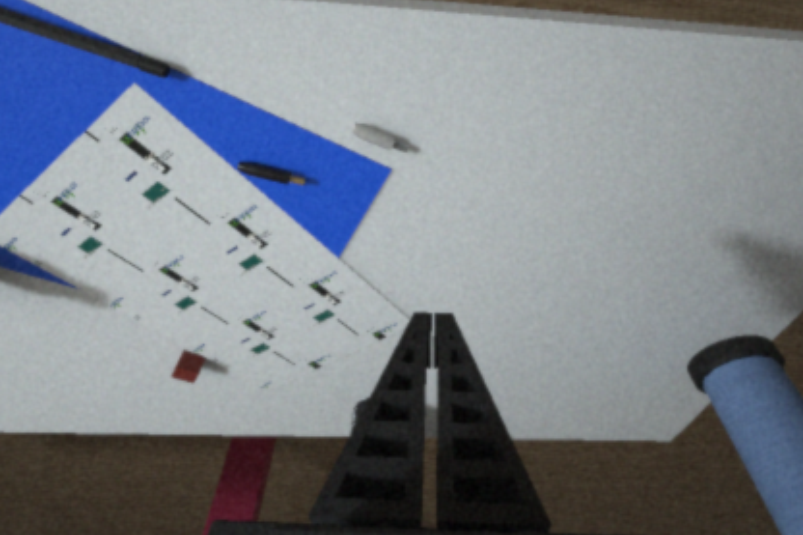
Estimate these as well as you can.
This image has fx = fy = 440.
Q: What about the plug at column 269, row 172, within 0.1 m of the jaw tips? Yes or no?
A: No
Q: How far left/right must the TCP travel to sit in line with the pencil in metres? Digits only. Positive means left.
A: 0.226
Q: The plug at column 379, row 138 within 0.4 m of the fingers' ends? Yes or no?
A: Yes
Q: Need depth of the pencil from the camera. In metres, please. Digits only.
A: 0.238
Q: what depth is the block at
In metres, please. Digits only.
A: 0.446
